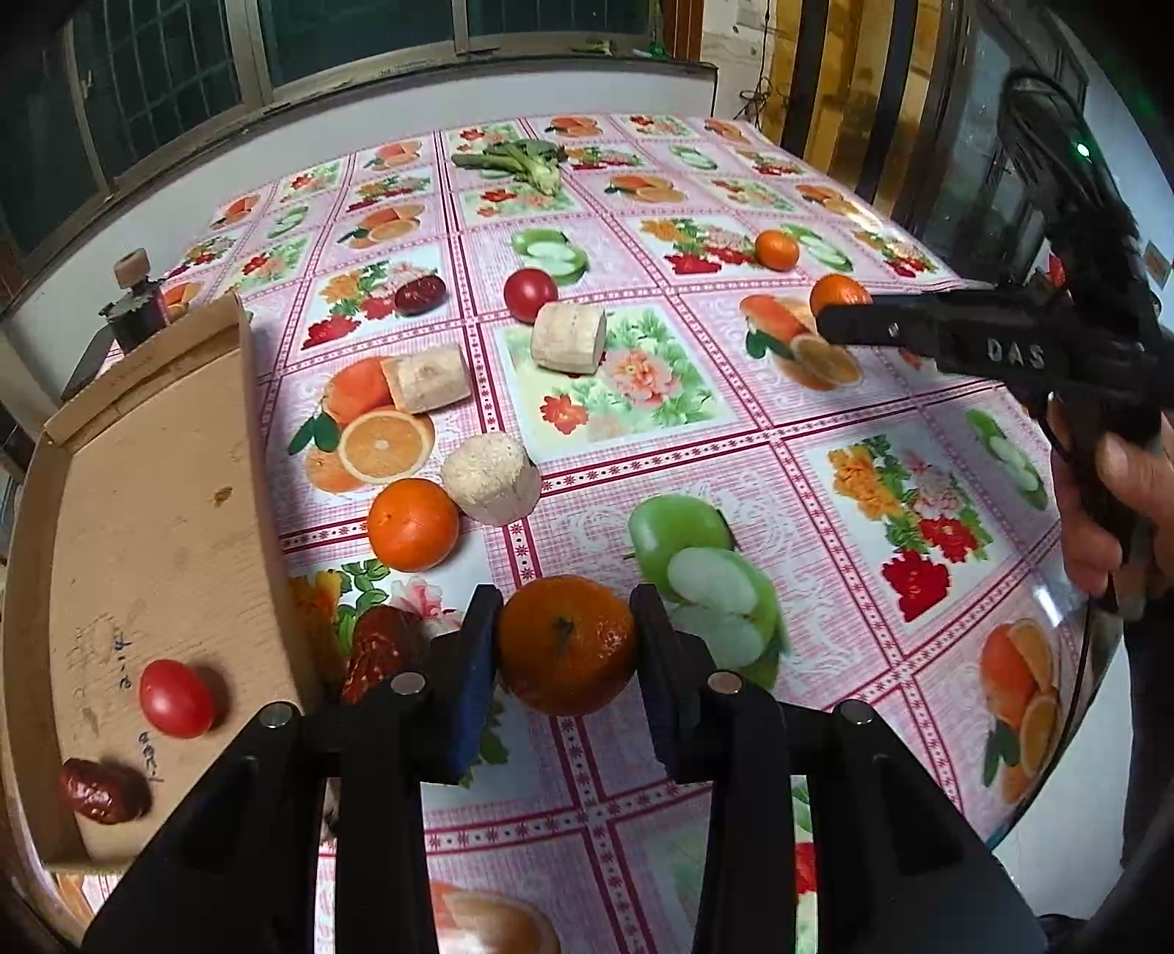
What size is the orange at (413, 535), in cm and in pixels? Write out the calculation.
Physical size ≈ 3.3 cm
Endpoints: (413, 478), (413, 572)
Size in the image = 572 - 478 = 94 px
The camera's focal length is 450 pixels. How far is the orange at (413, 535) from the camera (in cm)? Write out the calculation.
Distance from the camera = focal length · physical size / size in the image = 450 · 3.3 / 94 = 15.8 cm
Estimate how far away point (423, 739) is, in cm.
6.8
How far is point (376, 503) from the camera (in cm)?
15.0
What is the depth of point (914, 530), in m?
0.163
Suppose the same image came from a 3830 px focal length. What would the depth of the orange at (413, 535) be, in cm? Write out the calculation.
Distance from the camera = focal length · physical size / size in the image = 3830 · 3.3 / 94 = 134.5 cm
